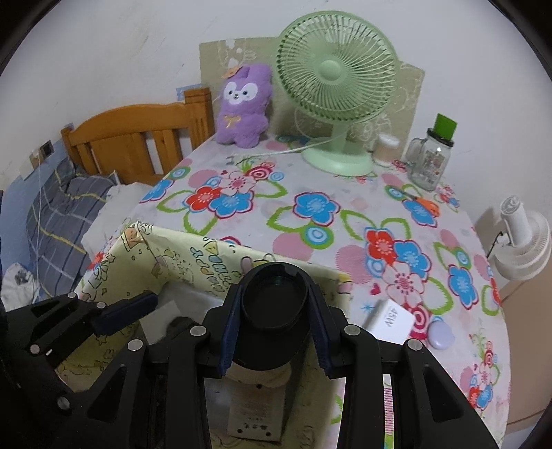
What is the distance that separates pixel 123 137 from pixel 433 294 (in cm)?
99.2

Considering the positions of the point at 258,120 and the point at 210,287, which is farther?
the point at 258,120

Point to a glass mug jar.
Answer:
(429, 159)

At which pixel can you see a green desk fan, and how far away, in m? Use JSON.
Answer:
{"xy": [336, 86], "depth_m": 0.261}

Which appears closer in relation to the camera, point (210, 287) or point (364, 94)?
point (210, 287)

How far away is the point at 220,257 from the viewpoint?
0.160m

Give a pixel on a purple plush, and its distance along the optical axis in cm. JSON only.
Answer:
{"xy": [245, 104], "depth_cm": 41.7}

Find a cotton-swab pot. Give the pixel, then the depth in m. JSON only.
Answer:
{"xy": [385, 150], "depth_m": 0.436}

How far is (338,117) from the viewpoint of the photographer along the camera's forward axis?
31.9 cm

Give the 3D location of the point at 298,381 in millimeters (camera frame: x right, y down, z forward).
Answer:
(20, 118, 144)

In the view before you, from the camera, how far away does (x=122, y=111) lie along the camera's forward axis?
51.0cm

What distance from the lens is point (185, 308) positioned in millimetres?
207

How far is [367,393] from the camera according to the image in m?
0.046

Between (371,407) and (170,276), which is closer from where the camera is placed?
(371,407)

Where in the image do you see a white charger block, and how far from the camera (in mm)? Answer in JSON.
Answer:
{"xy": [390, 319], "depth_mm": 186}

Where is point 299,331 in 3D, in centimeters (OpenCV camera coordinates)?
(1.4, 5.4, 11.2)

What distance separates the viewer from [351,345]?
0.070m

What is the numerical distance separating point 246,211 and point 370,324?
0.778ft

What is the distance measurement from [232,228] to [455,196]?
1.847ft

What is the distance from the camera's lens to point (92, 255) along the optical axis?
14.44 inches

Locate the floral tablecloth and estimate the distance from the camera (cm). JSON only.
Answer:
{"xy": [311, 207], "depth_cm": 33.9}

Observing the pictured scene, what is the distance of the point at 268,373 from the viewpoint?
0.142 m

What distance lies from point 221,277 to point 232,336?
9.7 centimetres
